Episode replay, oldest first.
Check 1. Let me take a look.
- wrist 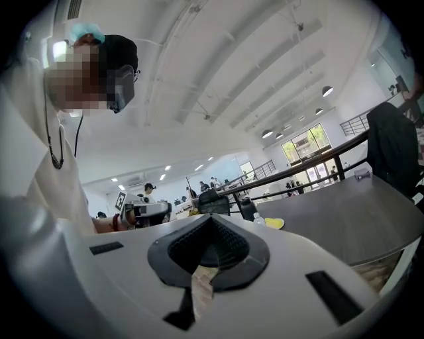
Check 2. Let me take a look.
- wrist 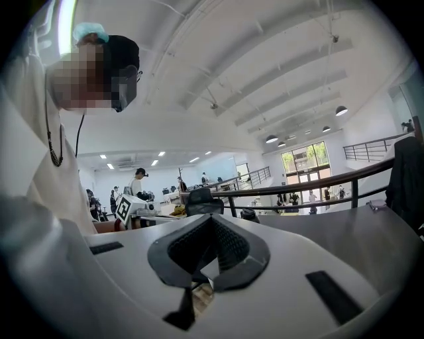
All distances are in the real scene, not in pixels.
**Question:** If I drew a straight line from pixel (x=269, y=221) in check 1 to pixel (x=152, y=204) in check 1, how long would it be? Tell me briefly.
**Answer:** Around 622 millimetres, point to point.

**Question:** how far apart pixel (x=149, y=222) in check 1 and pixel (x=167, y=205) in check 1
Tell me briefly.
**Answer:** Just about 75 millimetres.

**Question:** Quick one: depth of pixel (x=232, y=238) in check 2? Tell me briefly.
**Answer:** Estimated at 77 millimetres.

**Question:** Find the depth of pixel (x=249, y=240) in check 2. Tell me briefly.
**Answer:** Maybe 64 millimetres.

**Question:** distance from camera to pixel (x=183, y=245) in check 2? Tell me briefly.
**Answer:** 70 millimetres from the camera.

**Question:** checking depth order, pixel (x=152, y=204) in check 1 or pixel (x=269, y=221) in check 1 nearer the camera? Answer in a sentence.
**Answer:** Pixel (x=152, y=204) in check 1 is the nearer one.

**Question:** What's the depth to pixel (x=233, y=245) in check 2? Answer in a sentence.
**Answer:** It's 74 millimetres away.

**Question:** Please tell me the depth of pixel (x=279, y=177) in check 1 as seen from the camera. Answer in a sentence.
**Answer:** The camera is 611 millimetres from pixel (x=279, y=177) in check 1.

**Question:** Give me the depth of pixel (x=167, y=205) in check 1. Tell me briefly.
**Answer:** Estimated at 214 millimetres.

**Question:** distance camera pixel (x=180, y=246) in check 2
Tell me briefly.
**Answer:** 67 millimetres from the camera.

